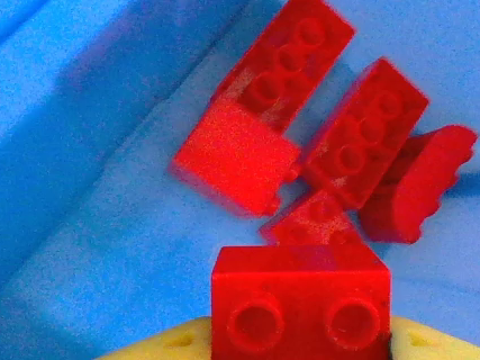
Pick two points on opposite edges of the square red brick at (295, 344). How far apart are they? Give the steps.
True size ≈ 3.1 cm
Edges: (211, 344), (389, 344)
Size in pixels = 389 − 211 = 178 px
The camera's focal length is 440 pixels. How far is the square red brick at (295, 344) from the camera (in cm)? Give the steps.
Depth = focal length × true size / size in pixels = 440 × 3.1 / 178 = 7.7 cm
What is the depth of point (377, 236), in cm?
20.1
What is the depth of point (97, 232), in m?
0.175
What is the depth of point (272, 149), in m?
0.168
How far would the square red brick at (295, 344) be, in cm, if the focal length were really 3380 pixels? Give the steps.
Depth = focal length × true size / size in pixels = 3380 × 3.1 / 178 = 58.9 cm
